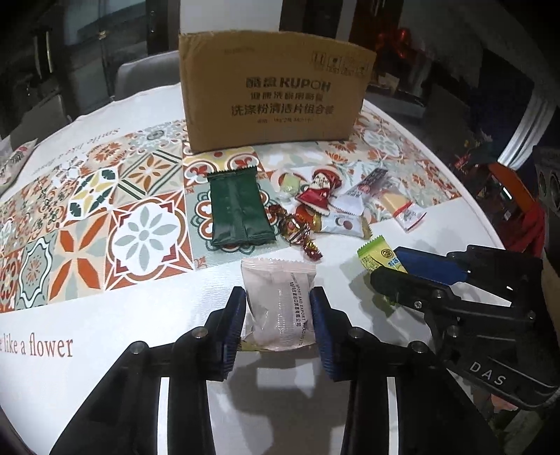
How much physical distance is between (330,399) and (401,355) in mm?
87

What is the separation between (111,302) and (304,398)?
6.56 inches

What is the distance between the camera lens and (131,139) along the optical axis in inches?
10.41

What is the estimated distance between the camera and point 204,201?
0.657ft

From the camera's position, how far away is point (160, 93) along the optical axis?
39.5cm

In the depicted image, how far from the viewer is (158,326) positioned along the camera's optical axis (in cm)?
13.2

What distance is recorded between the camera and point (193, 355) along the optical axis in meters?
0.062

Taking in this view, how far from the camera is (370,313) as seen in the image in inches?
6.08

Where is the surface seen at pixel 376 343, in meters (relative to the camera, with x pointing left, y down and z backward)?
(-0.038, 0.040, -0.069)

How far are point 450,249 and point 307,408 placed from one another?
236mm

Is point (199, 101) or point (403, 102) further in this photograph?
point (403, 102)

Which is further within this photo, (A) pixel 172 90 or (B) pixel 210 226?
(A) pixel 172 90

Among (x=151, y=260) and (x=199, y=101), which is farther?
(x=199, y=101)

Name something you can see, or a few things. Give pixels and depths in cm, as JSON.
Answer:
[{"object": "brown cardboard box", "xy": [275, 95], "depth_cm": 20.3}, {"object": "dark green foil packet", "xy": [238, 212], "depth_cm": 18.4}]

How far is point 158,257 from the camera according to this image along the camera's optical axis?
16.2 cm

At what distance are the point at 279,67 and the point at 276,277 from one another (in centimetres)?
20.8

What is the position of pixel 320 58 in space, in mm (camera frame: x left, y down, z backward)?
(-47, -197, -172)

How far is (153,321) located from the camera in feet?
0.437
